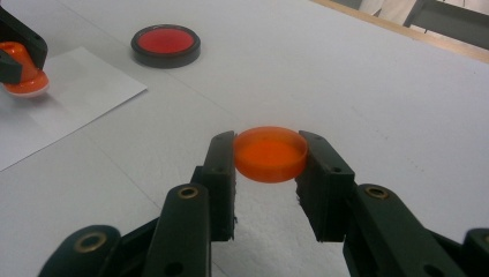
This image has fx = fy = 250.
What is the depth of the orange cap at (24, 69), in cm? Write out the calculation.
Physical size ~ 3.4 cm
Edge pixels: (22, 45), (27, 95)
Size in pixels = sqrt((27 - 22)**2 + (95 - 45)**2) = 50 px
Distance from the camera = focal length * physical size / size in pixels = 250 * 3.4 / 50 = 17.0 cm
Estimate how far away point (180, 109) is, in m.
0.21
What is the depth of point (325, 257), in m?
0.14
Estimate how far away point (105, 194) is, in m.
0.15
